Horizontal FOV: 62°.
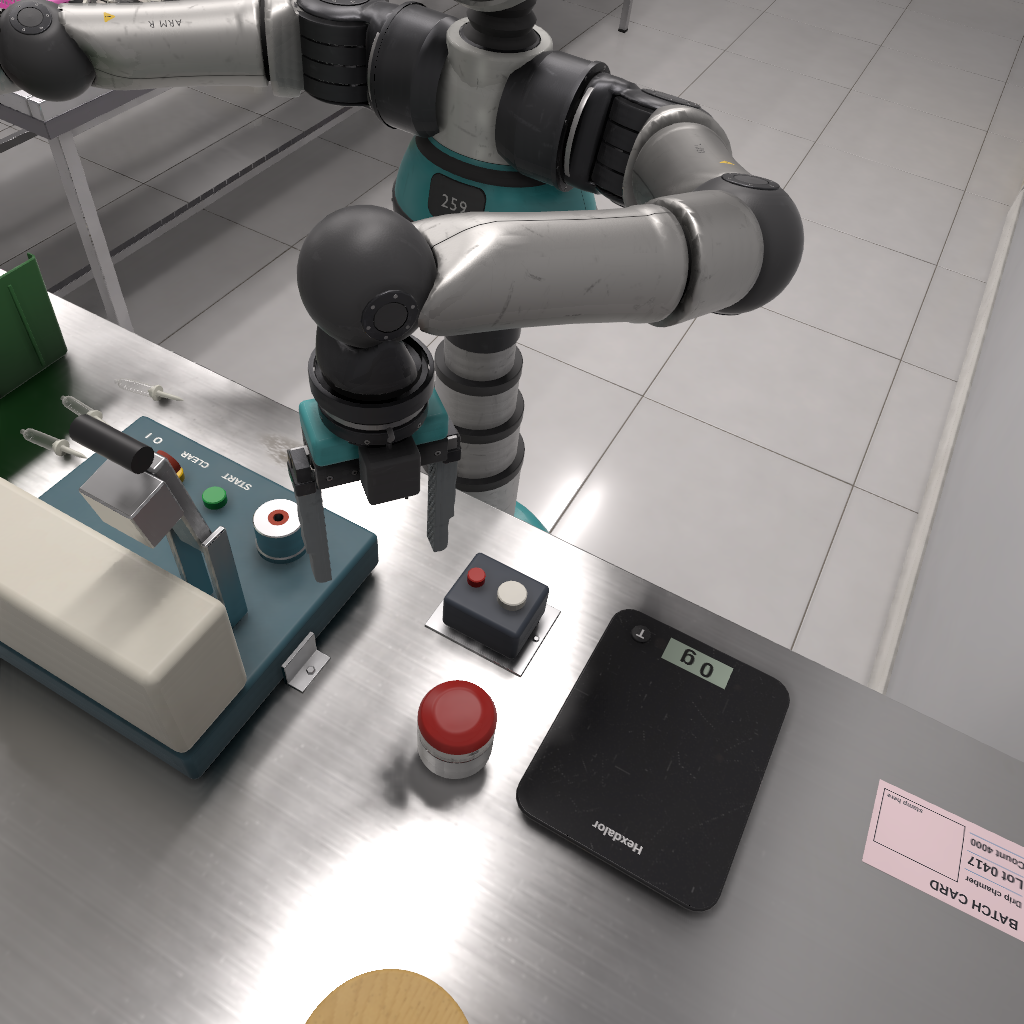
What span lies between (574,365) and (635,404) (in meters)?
0.218

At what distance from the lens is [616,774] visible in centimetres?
67.9

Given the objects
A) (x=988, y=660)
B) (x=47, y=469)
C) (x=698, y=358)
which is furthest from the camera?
(x=698, y=358)

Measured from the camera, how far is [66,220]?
263.1 cm

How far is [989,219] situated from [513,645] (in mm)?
3247

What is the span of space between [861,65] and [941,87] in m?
0.372

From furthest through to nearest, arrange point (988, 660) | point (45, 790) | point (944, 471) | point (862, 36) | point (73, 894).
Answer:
point (862, 36)
point (944, 471)
point (988, 660)
point (45, 790)
point (73, 894)

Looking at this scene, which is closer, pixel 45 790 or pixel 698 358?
pixel 45 790

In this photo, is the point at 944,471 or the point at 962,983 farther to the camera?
the point at 944,471

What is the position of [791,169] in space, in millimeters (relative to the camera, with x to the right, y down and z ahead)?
(1077, -1319, 3268)

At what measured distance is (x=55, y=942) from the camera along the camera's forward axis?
584 millimetres

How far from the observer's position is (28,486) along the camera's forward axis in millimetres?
829

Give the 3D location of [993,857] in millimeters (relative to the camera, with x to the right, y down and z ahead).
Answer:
(387, 278, 682)

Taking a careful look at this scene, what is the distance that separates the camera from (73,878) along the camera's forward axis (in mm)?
610

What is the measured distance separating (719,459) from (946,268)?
1.370 m

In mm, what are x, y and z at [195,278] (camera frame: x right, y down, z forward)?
(-936, -690, 2508)

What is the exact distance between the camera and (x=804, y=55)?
398.4 centimetres

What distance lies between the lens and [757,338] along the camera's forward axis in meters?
2.575

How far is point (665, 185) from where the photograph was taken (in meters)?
0.635

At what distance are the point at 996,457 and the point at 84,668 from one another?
5.700 feet

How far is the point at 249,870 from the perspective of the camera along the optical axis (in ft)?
2.049

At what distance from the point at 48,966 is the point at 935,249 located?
3263mm

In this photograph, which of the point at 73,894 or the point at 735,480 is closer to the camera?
the point at 73,894
